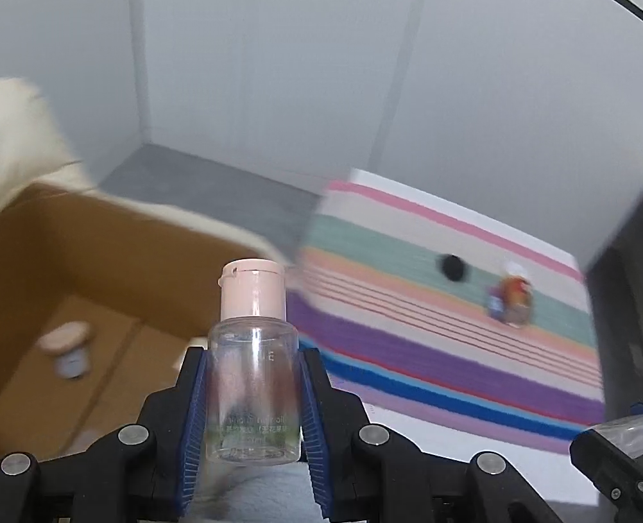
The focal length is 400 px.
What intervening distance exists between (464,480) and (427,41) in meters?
1.11

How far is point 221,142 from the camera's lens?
1.38 meters

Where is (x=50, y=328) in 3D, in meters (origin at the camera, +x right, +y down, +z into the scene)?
(-0.378, 0.098, 0.457)

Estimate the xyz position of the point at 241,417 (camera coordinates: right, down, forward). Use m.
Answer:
(-0.023, 0.048, 0.113)

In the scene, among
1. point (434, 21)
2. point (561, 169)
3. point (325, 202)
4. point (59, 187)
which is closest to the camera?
point (59, 187)

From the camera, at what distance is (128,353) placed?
47.1 cm

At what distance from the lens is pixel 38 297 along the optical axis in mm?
432

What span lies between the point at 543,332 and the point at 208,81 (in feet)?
4.00

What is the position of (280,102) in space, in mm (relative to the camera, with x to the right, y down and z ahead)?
(-118, -515, 1207)

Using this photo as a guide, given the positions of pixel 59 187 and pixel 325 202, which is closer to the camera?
pixel 59 187

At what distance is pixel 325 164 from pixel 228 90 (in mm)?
416

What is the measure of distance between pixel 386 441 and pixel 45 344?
51.6 cm

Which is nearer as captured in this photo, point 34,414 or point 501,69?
point 34,414

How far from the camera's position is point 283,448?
113 mm

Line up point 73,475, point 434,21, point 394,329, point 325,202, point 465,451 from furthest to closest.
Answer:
point 434,21 > point 325,202 > point 394,329 > point 465,451 > point 73,475

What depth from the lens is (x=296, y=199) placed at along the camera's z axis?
1393 mm

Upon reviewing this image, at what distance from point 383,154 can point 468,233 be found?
579 millimetres

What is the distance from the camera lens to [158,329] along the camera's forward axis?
507mm

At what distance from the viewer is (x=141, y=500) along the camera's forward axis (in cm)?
6.0

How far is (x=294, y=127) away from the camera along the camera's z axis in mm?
1259

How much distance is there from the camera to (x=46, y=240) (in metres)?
0.42

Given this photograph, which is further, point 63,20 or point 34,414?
point 63,20

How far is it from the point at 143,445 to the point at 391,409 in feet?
1.47
